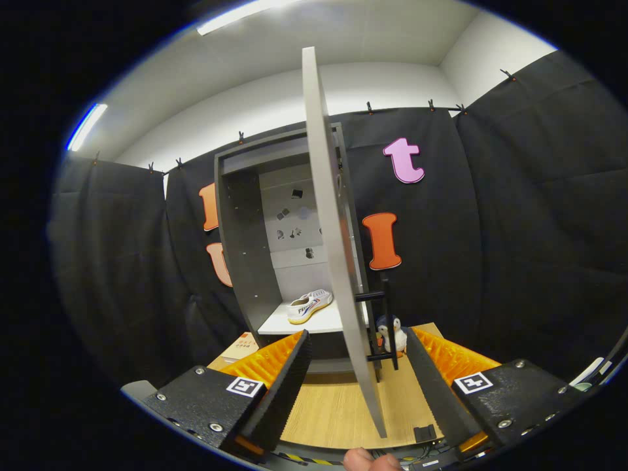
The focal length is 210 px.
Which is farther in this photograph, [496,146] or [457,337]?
[457,337]

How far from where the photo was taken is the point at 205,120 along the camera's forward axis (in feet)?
3.899

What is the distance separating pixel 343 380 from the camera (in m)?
0.567

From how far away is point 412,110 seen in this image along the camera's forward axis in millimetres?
842

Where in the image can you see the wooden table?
[334, 412]

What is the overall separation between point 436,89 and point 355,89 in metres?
0.488

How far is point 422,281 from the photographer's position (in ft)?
2.805

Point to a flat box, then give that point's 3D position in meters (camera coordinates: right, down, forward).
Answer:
(241,347), at (-0.325, 0.507, 0.734)

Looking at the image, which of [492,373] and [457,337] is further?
[457,337]

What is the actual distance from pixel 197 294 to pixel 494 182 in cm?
167.2

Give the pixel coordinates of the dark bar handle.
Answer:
[389,320]

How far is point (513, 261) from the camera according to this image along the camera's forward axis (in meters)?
0.617

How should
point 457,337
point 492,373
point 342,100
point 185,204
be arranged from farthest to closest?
point 185,204 > point 342,100 > point 457,337 > point 492,373

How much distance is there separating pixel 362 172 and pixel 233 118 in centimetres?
96.9

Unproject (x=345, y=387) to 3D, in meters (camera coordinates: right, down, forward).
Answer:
(0.067, 0.567, 0.526)

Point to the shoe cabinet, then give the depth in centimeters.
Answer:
(243, 248), 61.2 centimeters

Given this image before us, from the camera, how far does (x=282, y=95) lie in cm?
105.3

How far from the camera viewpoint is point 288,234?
0.777 metres

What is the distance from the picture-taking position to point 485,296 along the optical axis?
29.88 inches

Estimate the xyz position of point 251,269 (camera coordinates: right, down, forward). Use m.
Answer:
(-0.194, 0.116, 0.629)

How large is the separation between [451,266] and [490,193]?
0.441 m
